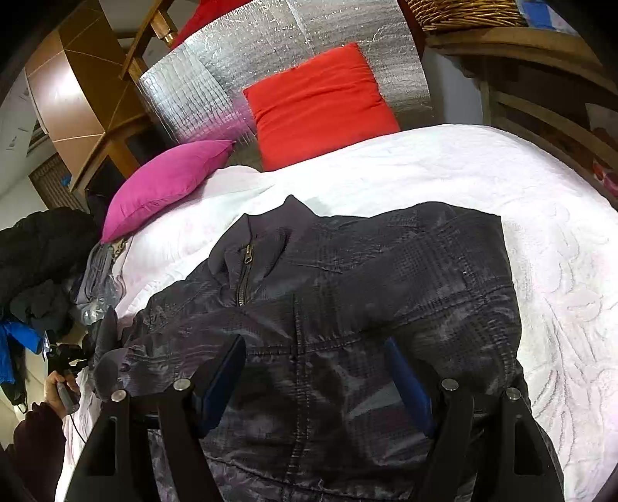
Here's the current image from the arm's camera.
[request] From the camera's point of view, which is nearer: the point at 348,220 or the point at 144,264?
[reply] the point at 348,220
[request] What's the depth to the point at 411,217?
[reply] 192 mm
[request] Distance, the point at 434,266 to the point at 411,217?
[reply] 59 mm
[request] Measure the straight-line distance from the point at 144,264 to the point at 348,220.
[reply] 545 mm
